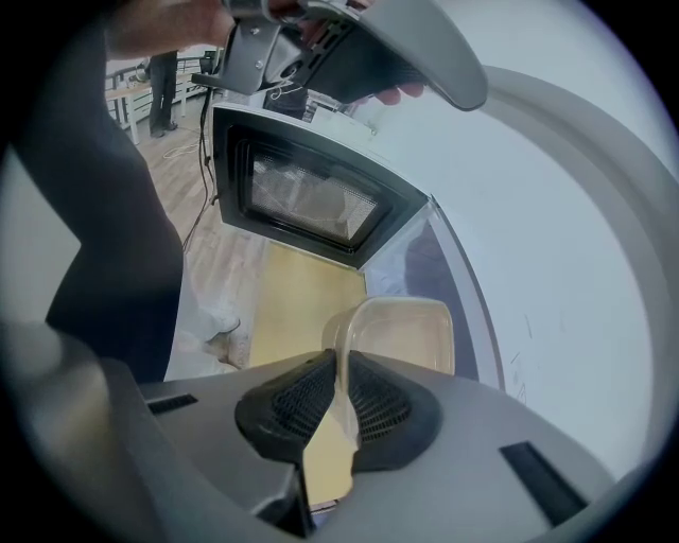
From where the picture was taken, the spot at (296, 134) is about 6 inches away.
The camera sees the container seen at (410, 333) at a depth of 6 inches.
The spot at (384, 174) lies at roughly 8 inches from the camera.
distance from the spot at (295, 205) to the container seen at (410, 333) is roughly 11 inches
Measured from the camera, the spot at (202, 225) is 38 inches away.
